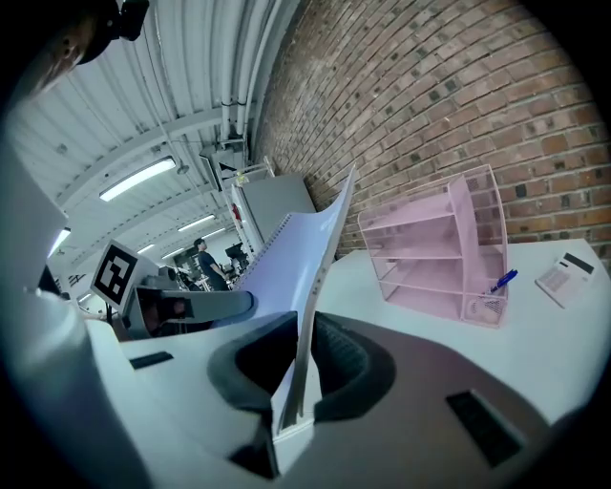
| the surface at <184, 207> z distance from camera | 119.9 in |
| the surface at <364, 243> to the surface at <267, 153> straight line | 62.1 in |
| depth reading for the surface at <399, 222> | 10.5 in |
| the surface at <351, 223>–the surface at <399, 222> distance | 27.5 in |
